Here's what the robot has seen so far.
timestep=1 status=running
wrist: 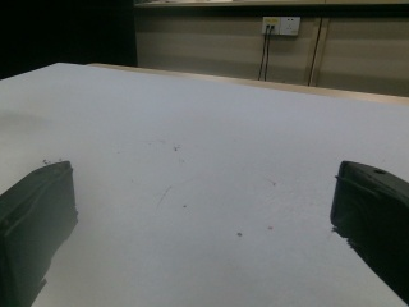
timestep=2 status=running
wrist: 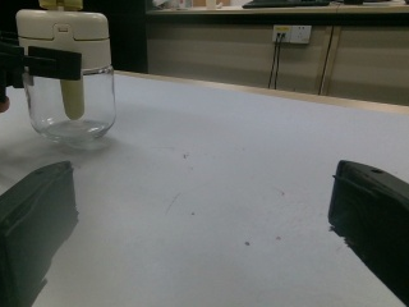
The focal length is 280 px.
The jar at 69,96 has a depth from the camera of two hundred forty-two millimetres.
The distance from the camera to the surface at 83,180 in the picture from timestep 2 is two hundred forty-six millimetres.
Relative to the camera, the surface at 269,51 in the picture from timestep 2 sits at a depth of one thousand four hundred seventy-five millimetres.
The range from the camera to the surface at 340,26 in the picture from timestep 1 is one thousand three hundred thirty-six millimetres.
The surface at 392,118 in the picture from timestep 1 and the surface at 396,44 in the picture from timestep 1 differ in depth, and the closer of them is the surface at 392,118 in the picture from timestep 1.
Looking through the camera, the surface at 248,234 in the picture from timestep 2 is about one hundred ninety-three millimetres away.
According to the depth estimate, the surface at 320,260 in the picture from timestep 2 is one hundred seventy-six millimetres from the camera.
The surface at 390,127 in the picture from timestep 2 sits three hundred forty-one millimetres from the camera.
